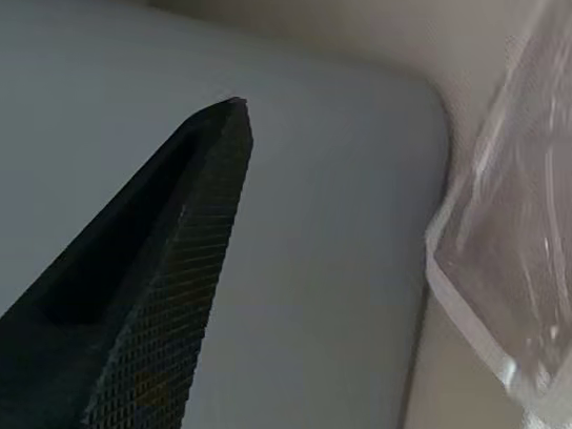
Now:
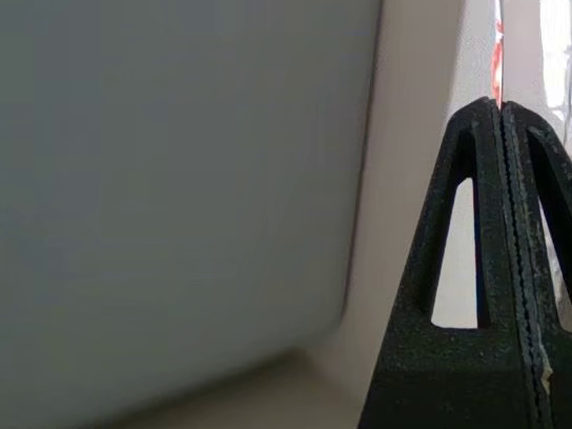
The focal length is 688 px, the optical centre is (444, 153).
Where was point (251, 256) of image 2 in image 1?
out of view
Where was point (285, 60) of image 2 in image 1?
[278, 323]
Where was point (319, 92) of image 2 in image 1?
[328, 359]
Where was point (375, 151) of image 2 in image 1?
[408, 422]
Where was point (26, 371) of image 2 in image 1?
out of view
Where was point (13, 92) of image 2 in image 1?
out of view
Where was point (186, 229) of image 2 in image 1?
out of view
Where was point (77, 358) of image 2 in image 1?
out of view
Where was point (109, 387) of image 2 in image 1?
out of view
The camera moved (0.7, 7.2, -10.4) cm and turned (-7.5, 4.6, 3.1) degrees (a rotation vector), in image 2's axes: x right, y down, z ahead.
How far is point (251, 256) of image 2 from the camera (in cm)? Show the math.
Same point in image 1: out of view, so can't triangulate
Estimated depth: about 32.6 cm
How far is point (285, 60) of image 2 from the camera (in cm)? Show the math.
Same point in image 1: (278, 323)
Lens distortion: small
With the camera's turn undone = (278, 323) rotated by (7.5, -4.6, -3.1) degrees = (230, 243)
Disparity in y = 243 - 60 = 183 px
Pixels from centre = 243 - 153 = 90 px
Depth = (focal length * move down - pixels from centre * move ahead) / disparity = (688 * 7.2 - 90 * (-10.4)) / 183 = (4953.6 - (-936)) / 183 = 5889.6 / 183 = 32.2 cm
